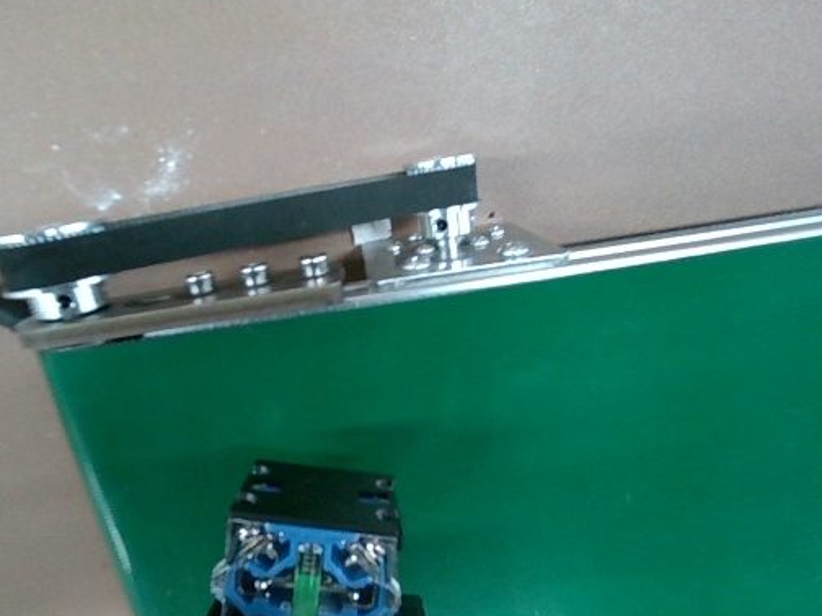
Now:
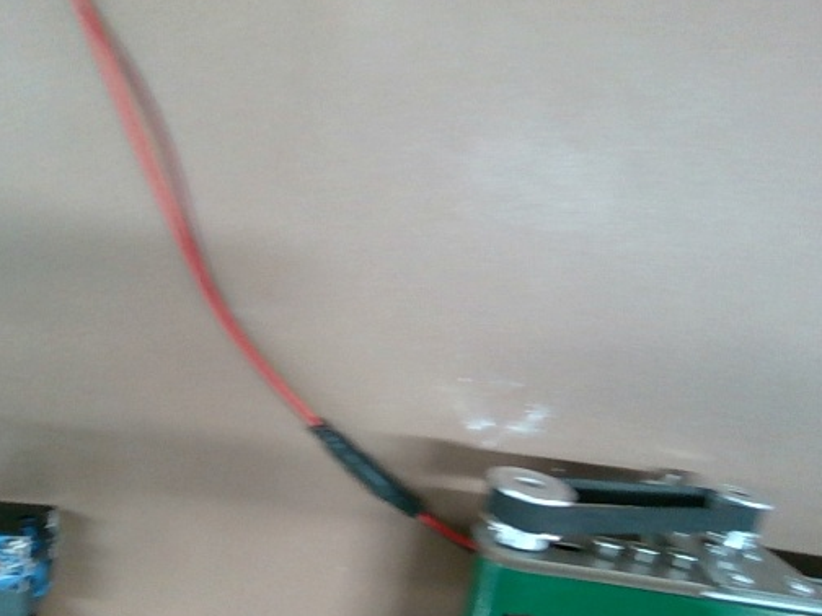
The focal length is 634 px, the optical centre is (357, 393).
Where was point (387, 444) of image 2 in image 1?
hidden
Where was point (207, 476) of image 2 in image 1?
out of view
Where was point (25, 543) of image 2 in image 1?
out of view
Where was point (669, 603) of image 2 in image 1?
[306, 331]
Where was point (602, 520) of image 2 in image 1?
[164, 243]
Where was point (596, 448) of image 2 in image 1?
[275, 180]
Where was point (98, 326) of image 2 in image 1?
out of view
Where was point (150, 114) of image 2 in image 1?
out of view
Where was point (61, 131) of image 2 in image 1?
out of view
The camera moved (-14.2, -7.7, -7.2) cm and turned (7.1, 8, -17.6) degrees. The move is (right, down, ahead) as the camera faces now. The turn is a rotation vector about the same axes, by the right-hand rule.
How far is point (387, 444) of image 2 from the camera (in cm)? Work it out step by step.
In image 1: hidden, so can't triangulate
Depth: about 27.0 cm
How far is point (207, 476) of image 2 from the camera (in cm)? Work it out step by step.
In image 1: out of view, so can't triangulate
Depth: about 27.0 cm
